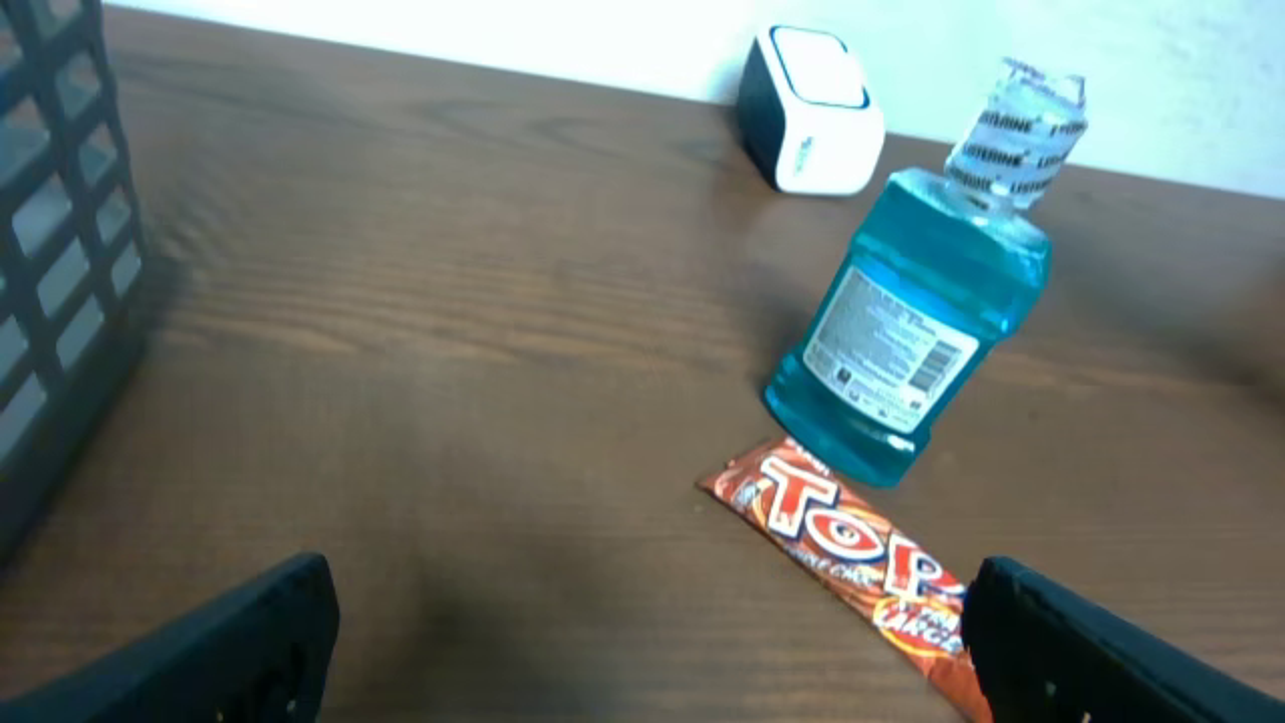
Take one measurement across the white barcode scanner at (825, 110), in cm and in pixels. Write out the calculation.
Actual span: about 11.3 cm
Edges: (737, 110), (878, 110)
Span in the image = 878 - 737 = 141 px
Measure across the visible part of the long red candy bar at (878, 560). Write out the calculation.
Actual span: about 3.7 cm
Edges: (845, 600), (903, 533)
Span in the image = sqrt((903 - 845)^2 + (600 - 533)^2) = 89 px
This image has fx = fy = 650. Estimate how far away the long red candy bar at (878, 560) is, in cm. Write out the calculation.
Distance = focal length * actual span / span in the image = 650 * 3.7 / 89 = 27.0 cm
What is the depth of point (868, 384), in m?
0.276
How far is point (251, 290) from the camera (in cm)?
31.4
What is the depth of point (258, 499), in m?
0.241
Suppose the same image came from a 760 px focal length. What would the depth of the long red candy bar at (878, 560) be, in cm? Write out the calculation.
Distance = focal length * actual span / span in the image = 760 * 3.7 / 89 = 31.6 cm
